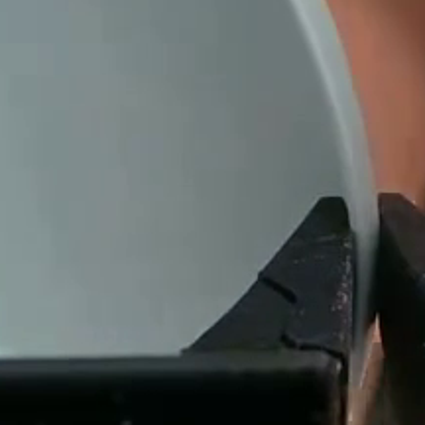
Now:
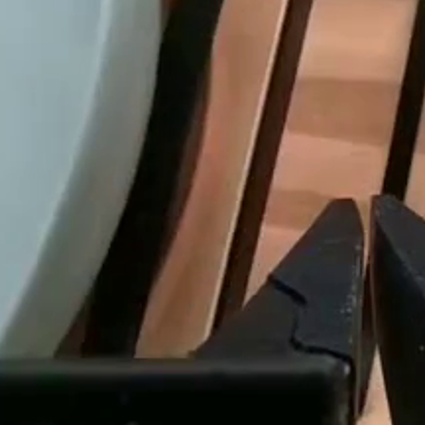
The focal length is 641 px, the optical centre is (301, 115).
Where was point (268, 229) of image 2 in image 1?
hidden
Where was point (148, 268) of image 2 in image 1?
out of view
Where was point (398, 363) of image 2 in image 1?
on the gripper
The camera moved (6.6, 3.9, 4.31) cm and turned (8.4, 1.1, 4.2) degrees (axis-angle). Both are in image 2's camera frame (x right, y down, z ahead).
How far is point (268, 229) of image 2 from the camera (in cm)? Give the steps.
Match in image 1: hidden, so can't triangulate
Estimated depth ≈ 29.8 cm
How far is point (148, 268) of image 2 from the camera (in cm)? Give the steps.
Match in image 1: out of view, so can't triangulate
Estimated depth ≈ 11.3 cm
